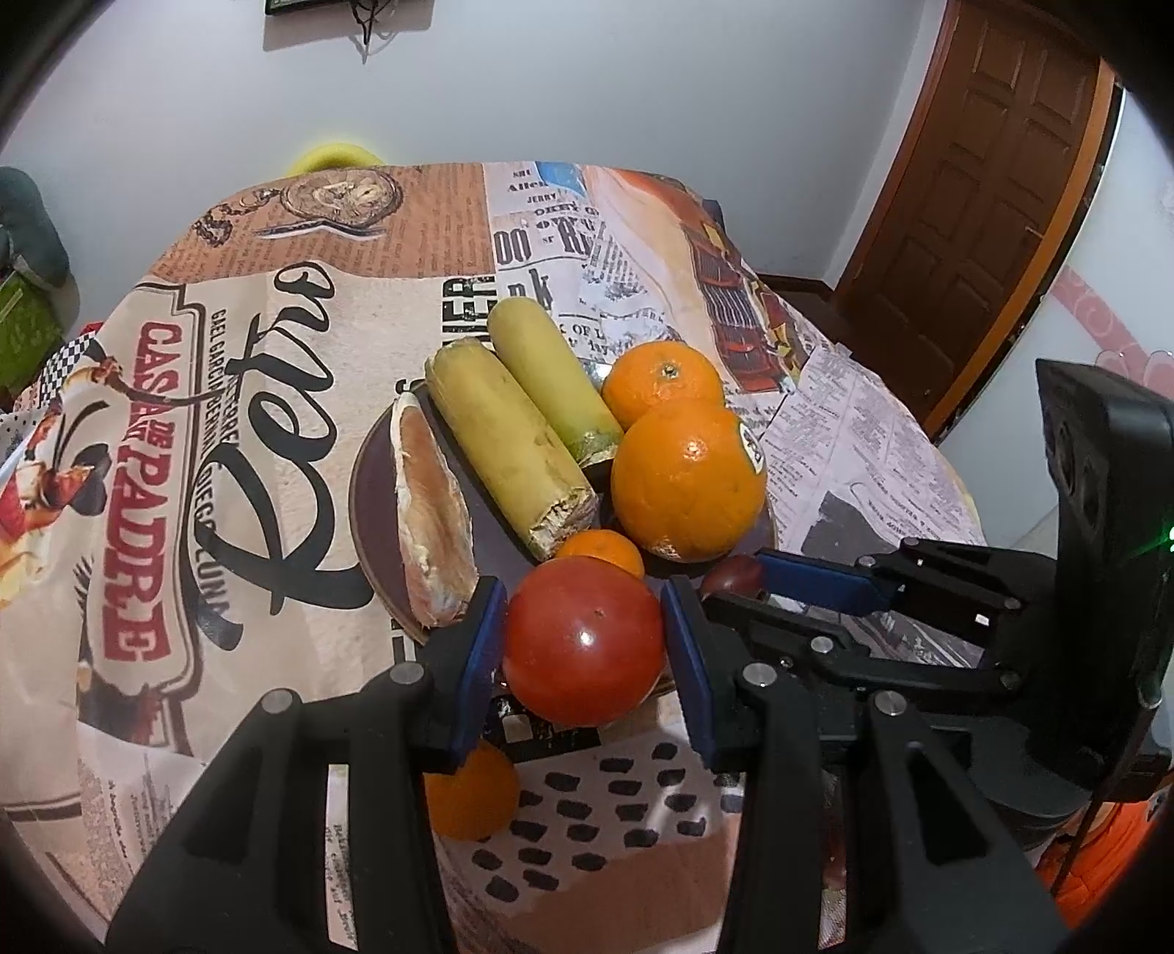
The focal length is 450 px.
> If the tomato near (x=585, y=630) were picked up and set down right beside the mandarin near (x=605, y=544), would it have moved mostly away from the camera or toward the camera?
Away from the camera.
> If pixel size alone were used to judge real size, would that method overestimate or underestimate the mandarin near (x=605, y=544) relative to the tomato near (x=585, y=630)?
Underestimate.
